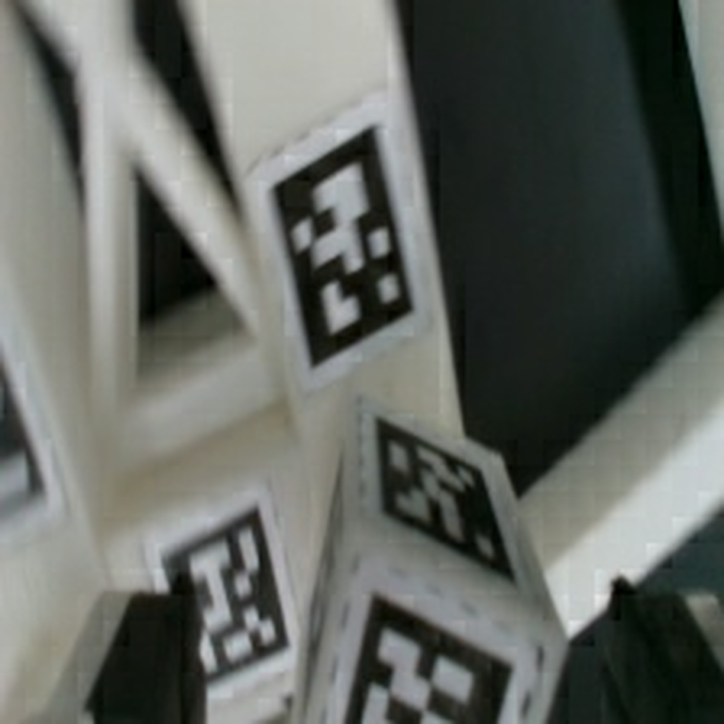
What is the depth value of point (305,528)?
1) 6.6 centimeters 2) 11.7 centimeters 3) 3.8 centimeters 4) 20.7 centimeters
2) 11.7 centimeters

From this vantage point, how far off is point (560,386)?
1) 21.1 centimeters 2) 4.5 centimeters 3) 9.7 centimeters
1) 21.1 centimeters

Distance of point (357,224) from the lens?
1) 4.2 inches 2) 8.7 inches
1) 4.2 inches

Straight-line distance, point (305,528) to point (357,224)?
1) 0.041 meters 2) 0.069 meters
1) 0.041 meters

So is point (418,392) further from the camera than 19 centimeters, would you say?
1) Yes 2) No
2) No

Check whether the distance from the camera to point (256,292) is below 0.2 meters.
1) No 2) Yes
2) Yes

